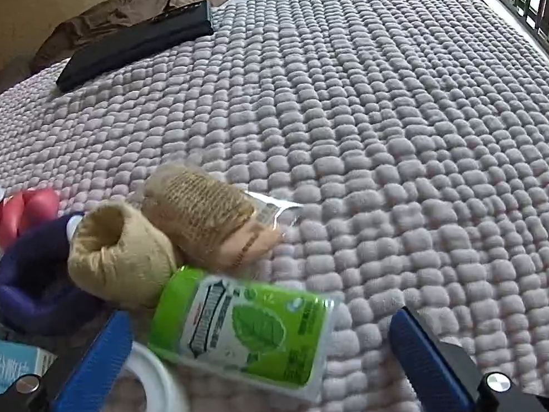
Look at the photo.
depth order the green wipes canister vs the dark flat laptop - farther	the dark flat laptop
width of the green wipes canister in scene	3.1 centimetres
